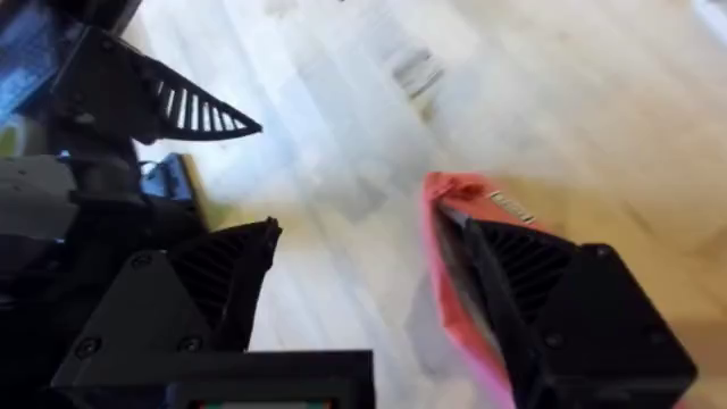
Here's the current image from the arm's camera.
I'm checking: the surface at column 487, row 86 further than 90 centimeters from the camera? No.
Please tell me the depth of the surface at column 260, row 67 as seen from the camera. 53.4 centimeters.
Is the distance from the camera to the surface at column 419, row 26 greater than the distance to the surface at column 276, row 47? No.
